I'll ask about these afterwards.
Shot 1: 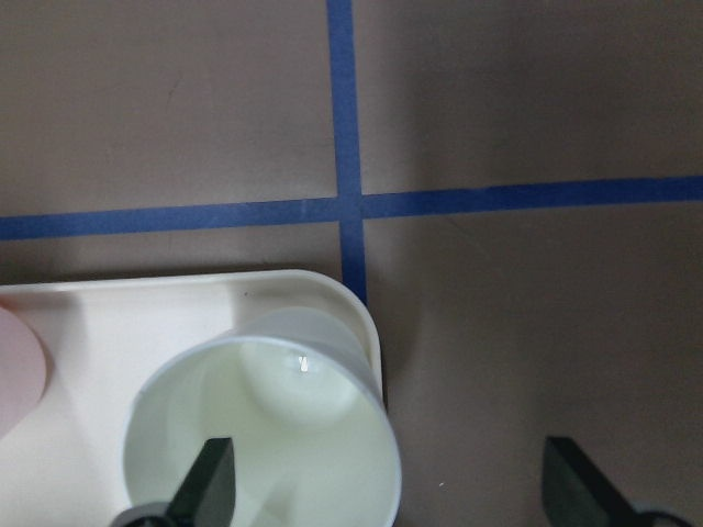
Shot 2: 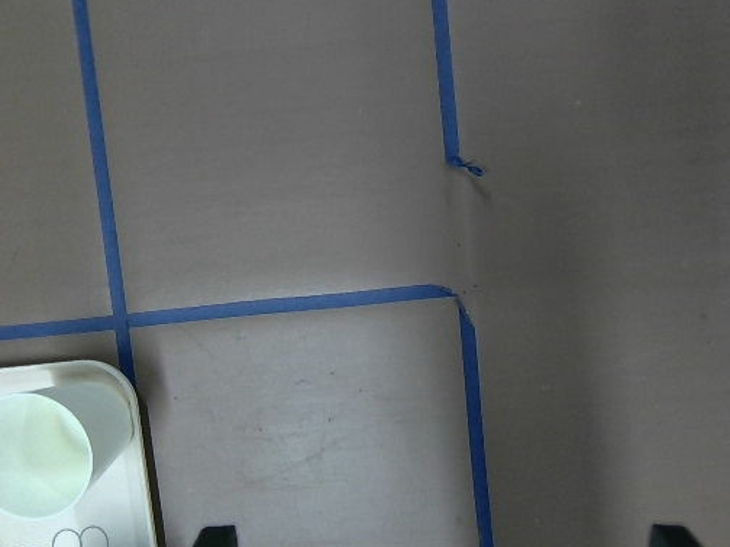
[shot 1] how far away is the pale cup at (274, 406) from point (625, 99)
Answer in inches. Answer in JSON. {"answer_in": 7.5}
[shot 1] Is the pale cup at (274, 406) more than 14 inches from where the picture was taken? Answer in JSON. {"answer": false}
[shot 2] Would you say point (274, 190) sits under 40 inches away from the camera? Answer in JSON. {"answer": true}
